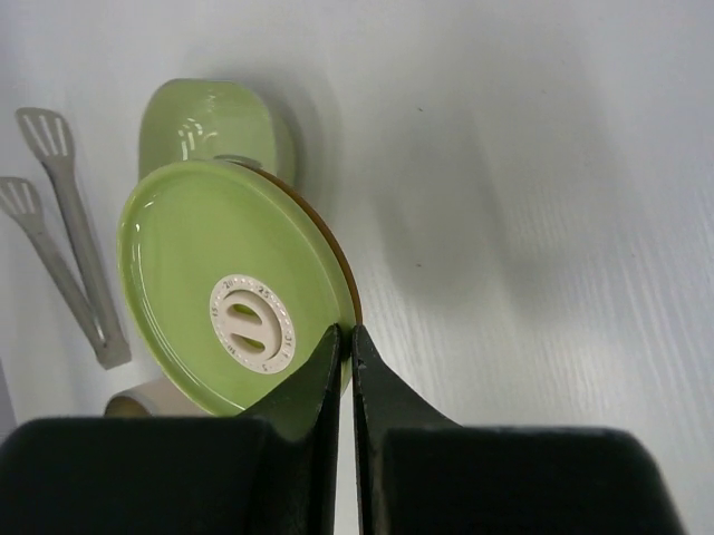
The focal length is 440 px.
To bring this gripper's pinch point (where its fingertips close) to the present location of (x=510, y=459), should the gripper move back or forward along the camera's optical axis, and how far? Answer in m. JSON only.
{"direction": "back", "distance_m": 0.117}

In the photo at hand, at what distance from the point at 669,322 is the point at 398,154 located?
15.4 centimetres

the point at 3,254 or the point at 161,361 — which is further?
the point at 3,254

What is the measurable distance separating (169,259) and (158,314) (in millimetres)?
29

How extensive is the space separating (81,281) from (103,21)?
272 millimetres

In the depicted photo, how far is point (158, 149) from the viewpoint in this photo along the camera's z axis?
32.0 centimetres

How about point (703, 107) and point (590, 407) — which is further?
point (590, 407)

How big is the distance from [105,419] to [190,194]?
14.0 centimetres

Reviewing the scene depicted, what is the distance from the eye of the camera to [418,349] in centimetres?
25.6

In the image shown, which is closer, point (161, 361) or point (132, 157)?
point (161, 361)

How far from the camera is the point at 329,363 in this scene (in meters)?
0.10

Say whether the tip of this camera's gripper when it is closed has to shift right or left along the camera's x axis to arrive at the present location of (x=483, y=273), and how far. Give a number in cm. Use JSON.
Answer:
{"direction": "right", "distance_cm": 7.0}

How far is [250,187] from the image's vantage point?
0.469 feet

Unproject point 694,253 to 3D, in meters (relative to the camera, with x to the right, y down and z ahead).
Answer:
(0.138, -0.007, 0.176)

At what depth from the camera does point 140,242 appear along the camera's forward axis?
0.18m

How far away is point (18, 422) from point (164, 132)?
637mm

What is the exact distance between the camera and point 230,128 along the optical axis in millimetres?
311

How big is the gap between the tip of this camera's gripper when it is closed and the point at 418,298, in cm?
11.0

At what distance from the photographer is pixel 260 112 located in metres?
0.28

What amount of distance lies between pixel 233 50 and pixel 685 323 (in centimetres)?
31.4

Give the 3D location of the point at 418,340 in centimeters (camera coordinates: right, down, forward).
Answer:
(3.6, 4.0, 25.5)

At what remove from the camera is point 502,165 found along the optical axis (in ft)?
0.70

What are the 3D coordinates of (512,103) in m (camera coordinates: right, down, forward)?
(0.075, -0.081, 0.208)

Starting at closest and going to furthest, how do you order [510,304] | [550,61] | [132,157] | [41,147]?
[550,61], [510,304], [132,157], [41,147]

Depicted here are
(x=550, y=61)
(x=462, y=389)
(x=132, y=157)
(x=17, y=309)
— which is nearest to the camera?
(x=550, y=61)

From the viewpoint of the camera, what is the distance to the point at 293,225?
0.458ft

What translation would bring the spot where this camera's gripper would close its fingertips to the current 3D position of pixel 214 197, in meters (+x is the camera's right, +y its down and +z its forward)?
(-0.047, -0.046, 0.007)
